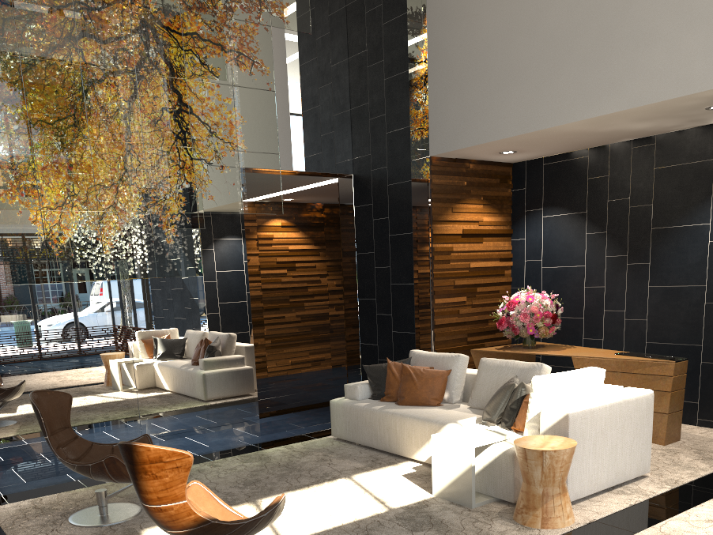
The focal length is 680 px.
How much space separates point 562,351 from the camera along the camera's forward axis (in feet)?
23.0

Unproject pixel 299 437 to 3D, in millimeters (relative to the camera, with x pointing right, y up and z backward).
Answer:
(-582, -1714, -6806)

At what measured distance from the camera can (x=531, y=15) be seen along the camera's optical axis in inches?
261

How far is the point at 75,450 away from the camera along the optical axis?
4682 millimetres

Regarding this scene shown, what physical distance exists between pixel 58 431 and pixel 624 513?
393 centimetres

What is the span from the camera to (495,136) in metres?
6.95

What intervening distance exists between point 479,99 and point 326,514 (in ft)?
14.5

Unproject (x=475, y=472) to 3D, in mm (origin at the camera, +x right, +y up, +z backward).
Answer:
(854, -1440, -4690)

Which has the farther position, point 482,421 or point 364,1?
point 364,1

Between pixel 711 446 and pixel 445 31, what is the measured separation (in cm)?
474

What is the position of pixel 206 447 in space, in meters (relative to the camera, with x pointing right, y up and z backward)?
(-1.49, -1.75, -6.54)

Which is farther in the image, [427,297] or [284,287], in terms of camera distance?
[284,287]

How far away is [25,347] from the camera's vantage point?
6401 millimetres

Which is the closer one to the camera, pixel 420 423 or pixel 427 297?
pixel 420 423

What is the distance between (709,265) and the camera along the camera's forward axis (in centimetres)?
653

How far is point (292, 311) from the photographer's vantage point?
456 inches

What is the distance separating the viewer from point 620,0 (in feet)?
19.4

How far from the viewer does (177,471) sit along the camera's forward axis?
2940 mm

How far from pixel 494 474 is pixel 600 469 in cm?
75

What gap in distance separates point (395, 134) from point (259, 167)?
187 centimetres

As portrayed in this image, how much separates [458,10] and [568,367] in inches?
152

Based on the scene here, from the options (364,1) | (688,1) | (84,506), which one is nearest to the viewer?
(84,506)

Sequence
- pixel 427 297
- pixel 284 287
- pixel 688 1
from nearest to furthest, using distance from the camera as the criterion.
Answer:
pixel 688 1
pixel 427 297
pixel 284 287
